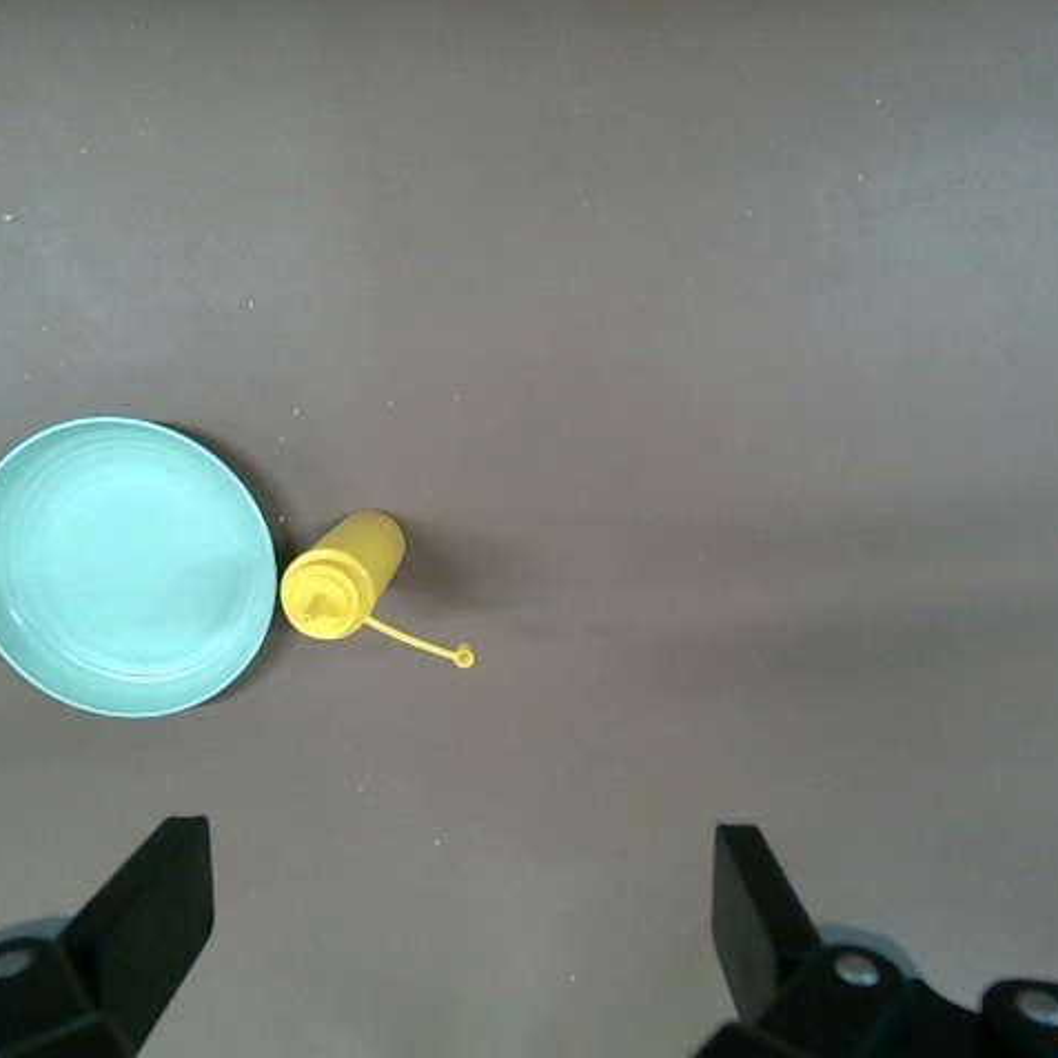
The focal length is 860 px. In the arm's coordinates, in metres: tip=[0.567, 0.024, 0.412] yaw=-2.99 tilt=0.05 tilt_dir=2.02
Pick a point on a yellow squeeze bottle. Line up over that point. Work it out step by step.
Yellow squeeze bottle: at (331, 586)
Spot straight below the gripper: (496, 521)
Gap right in the picture ≈ -0.079 m
Gap up in the picture ≈ -0.008 m
Picture right, in the arm's axes = (cos(yaw), sin(yaw)) = (cos(-2.99), sin(-2.99)) = (-0.989, -0.151)
Picture up, in the arm's axes = (-sin(yaw), cos(yaw)) = (0.151, -0.989)
Move = gap right · picture right + gap up · picture up = -0.079 · (-0.989, -0.151) + (-0.008) · (0.151, -0.989) = (0.077, 0.020) m
Target = tip + move = (0.567, 0.024) + (0.077, 0.020) = (0.644, 0.044) m
Distance to move = √(0.077² + 0.020²) = 0.080 m
Lined up to begin with (within 0.02 m)? 0.080 ≥ 0.02, so no
